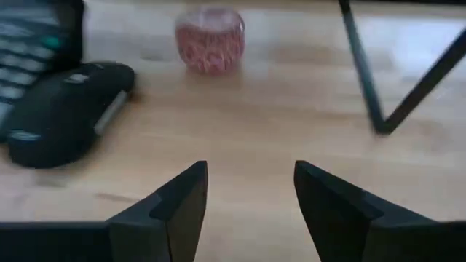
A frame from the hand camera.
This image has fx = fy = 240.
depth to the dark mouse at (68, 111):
17 centimetres
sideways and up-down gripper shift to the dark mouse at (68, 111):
left 13 centimetres and up 1 centimetre
